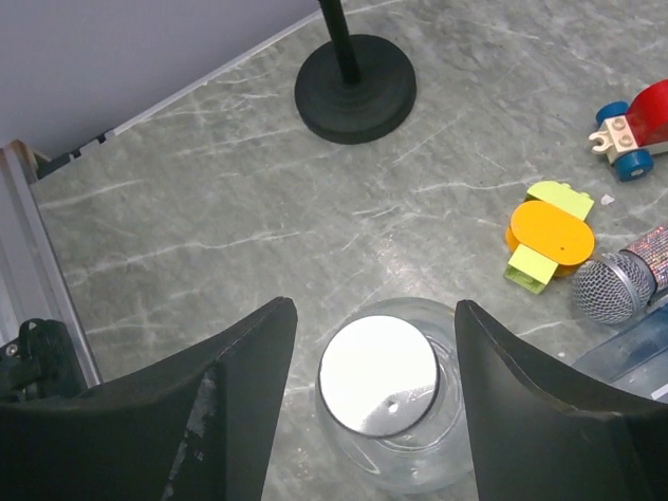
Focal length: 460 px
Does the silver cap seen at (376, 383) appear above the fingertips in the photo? no
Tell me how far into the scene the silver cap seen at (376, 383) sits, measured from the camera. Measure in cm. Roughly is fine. 12
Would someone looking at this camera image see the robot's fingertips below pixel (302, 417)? no
